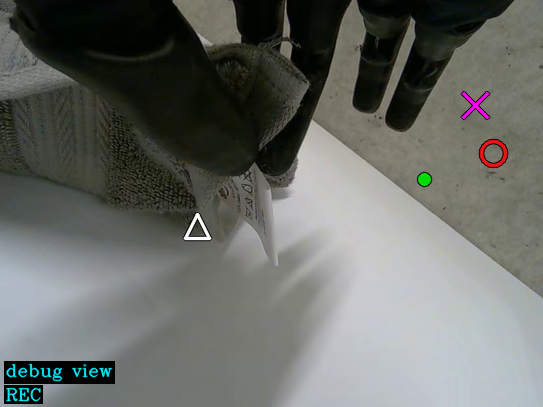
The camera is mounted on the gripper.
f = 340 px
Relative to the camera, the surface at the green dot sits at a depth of 0.587 metres.
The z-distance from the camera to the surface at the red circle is 0.528 metres.
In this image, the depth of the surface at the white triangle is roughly 0.309 metres.
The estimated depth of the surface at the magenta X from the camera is 0.529 metres.
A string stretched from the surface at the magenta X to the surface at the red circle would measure 0.081 metres.
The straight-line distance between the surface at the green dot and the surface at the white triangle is 0.444 metres.
